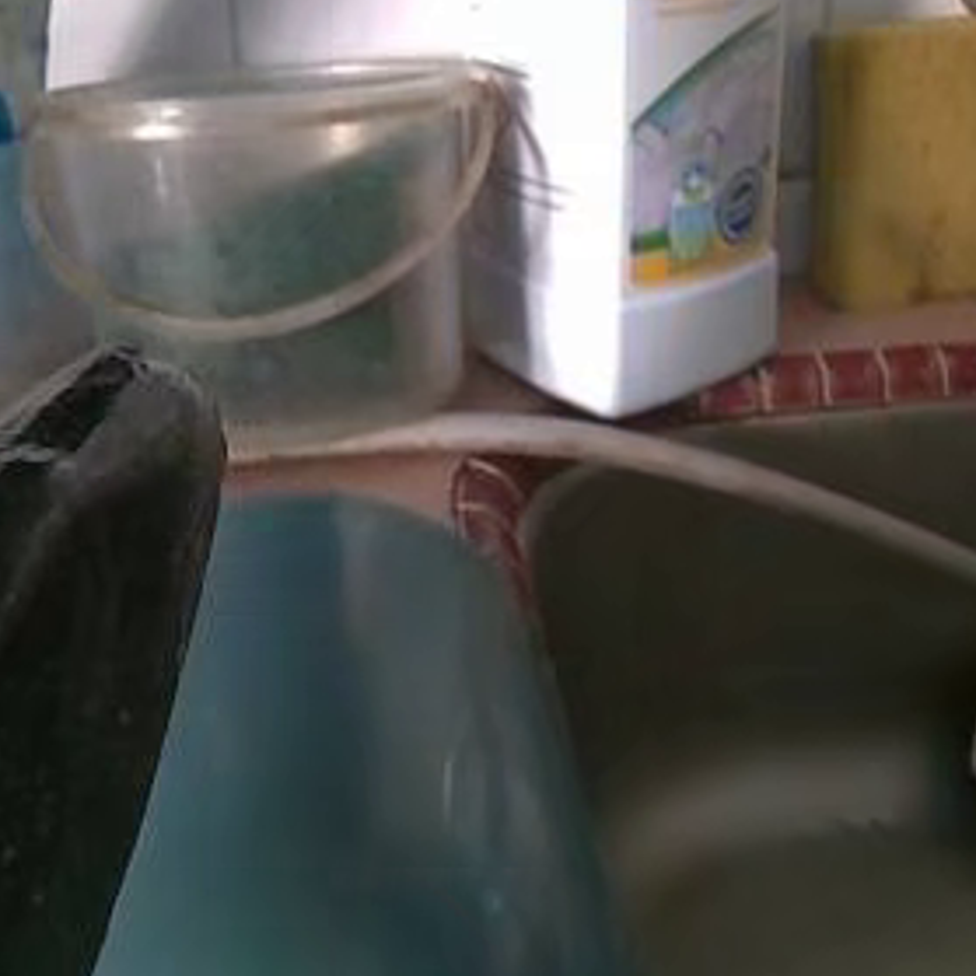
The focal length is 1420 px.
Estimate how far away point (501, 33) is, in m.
0.38
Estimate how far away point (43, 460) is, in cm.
7.6
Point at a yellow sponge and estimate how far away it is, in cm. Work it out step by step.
Pixel: (921, 103)
Opposite edges: (916, 303), (920, 23)
Apparent span = √((920 - 916)² + (303 - 23)²) = 280 px
True span ≈ 9.2 cm
Distance from the camera = focal length × true span / apparent span = 1420 × 9.2 / 280 = 46.7 cm
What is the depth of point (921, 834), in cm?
46.3
